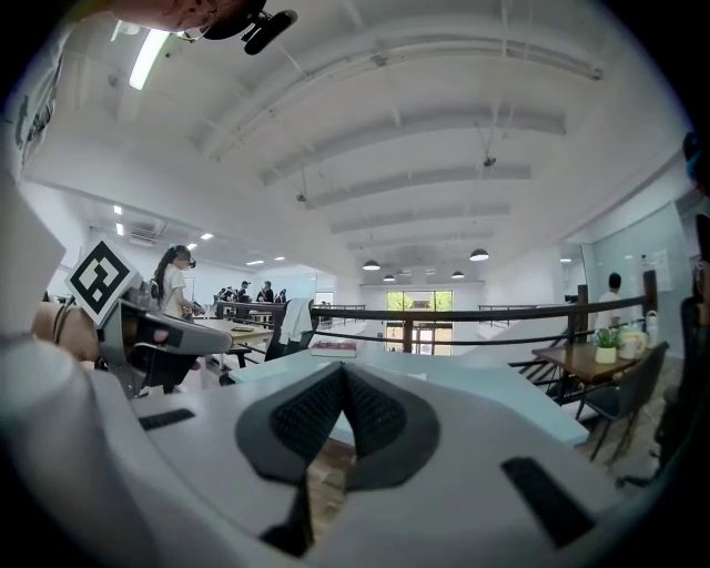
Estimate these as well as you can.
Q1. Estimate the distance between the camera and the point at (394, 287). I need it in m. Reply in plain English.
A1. From where the picture was taken, the point at (394, 287) is about 6.48 m away.

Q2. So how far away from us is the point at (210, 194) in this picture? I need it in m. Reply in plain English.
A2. The estimated depth of the point at (210, 194) from the camera is 2.29 m.

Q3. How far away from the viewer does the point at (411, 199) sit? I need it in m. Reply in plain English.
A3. The point at (411, 199) sits 4.15 m from the camera.

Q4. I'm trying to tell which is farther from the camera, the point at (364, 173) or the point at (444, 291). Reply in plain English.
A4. Out of the point at (364, 173) and the point at (444, 291), the one further from the camera is the point at (444, 291).

